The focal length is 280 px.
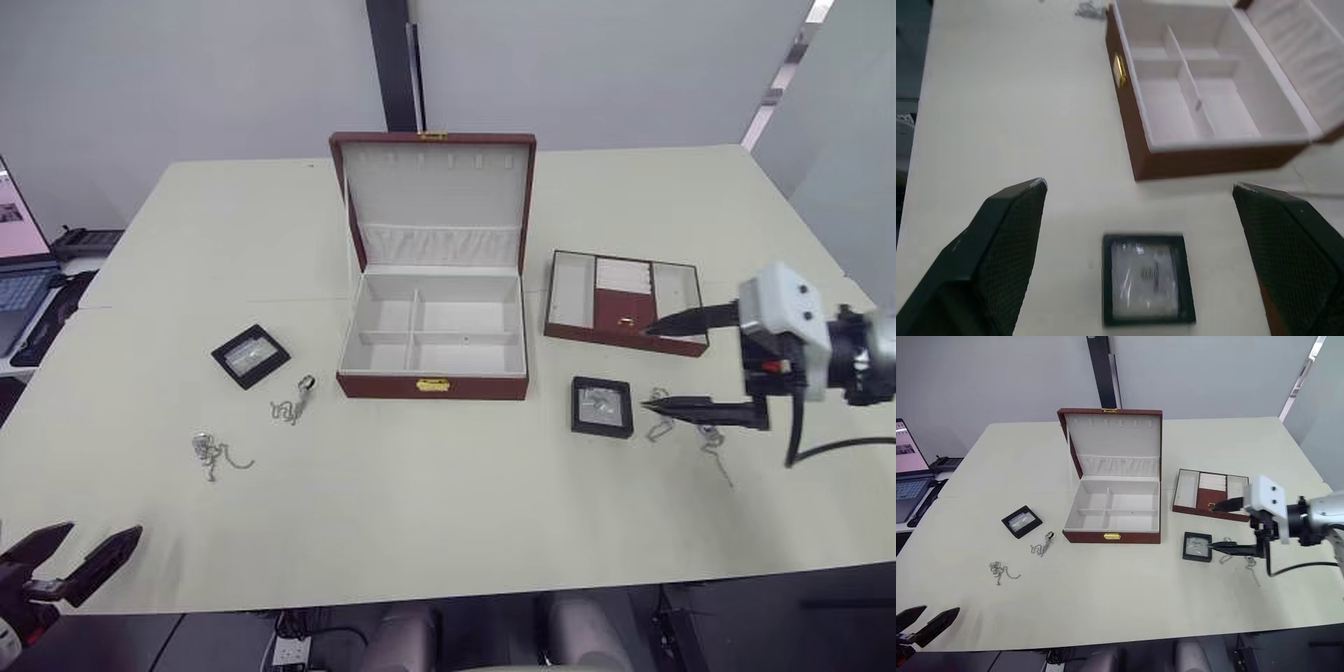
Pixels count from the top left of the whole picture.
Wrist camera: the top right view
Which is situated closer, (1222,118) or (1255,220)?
(1255,220)

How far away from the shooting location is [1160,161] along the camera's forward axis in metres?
0.244

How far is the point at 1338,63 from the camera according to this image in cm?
25.3

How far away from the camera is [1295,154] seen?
27.9 centimetres

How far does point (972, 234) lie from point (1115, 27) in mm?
296

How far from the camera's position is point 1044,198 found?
0.100 meters

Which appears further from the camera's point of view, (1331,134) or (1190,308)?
(1331,134)

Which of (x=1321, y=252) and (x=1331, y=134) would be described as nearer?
(x=1321, y=252)

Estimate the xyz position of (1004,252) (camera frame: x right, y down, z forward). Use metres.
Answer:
(-0.028, 0.021, 0.066)

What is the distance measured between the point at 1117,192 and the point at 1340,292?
0.669 feet

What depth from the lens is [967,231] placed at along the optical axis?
0.064 meters

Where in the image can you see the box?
[1204, 105]

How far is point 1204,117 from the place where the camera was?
28.1 cm

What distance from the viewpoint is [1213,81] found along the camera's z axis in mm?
343

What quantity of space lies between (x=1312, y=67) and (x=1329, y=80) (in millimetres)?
23

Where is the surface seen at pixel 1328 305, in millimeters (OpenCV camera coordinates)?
(47, 31, 60)

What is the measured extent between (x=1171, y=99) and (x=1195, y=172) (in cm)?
9.5

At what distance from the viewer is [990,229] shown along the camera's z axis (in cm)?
6.4
